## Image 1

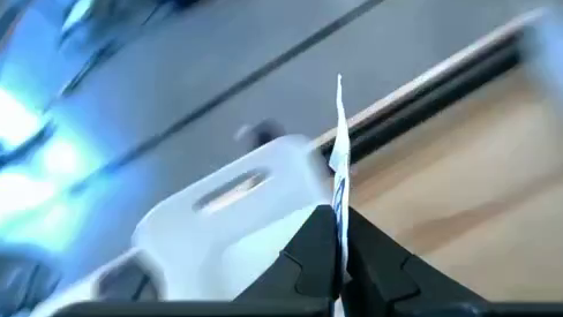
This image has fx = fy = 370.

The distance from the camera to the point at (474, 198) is 0.25 m.
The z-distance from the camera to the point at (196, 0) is 2.63 m.
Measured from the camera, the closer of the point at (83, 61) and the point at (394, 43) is the point at (394, 43).
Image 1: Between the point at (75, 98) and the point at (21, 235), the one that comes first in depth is the point at (21, 235).
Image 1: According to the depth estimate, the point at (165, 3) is 2.73 m from the camera.
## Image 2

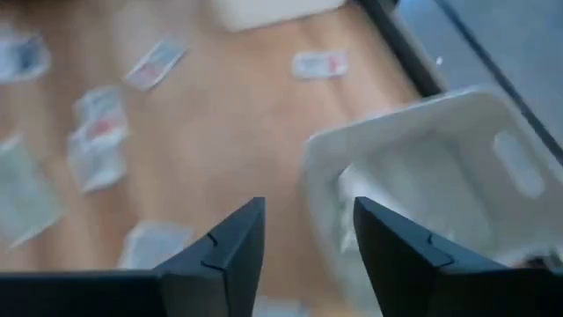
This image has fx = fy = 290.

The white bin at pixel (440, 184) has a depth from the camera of 0.29 m.
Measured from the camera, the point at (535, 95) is 1.38 m away.
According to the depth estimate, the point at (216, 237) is 0.07 m from the camera.
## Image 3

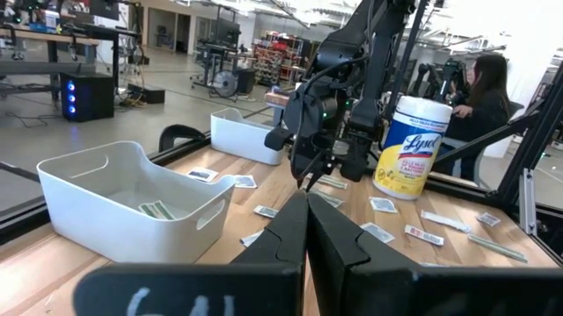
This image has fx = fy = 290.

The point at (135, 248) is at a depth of 0.29 m.
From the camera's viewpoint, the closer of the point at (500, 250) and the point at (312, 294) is the point at (312, 294).
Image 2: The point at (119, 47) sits 0.30 m from the camera.
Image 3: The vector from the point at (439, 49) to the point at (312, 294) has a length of 4.74 m.
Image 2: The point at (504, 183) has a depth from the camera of 0.26 m.
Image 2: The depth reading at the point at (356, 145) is 0.26 m.
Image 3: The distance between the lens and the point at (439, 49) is 4.11 m.
